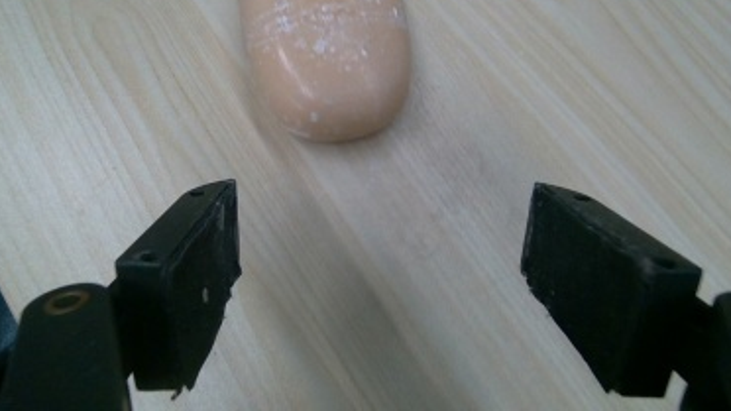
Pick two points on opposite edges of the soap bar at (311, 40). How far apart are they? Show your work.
Real size ≈ 5.6 cm
Edges: (244, 40), (407, 40)
Apparent size = 407 − 244 = 163 px
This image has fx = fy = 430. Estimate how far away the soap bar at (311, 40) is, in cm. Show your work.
Distance = focal length × real size ÷ apparent size = 430 × 5.6 ÷ 163 = 14.8 cm
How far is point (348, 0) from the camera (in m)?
0.143
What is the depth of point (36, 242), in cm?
14.4
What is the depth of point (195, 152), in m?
0.155
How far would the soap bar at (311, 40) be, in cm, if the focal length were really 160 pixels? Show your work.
Distance = focal length × real size ÷ apparent size = 160 × 5.6 ÷ 163 = 5.5 cm
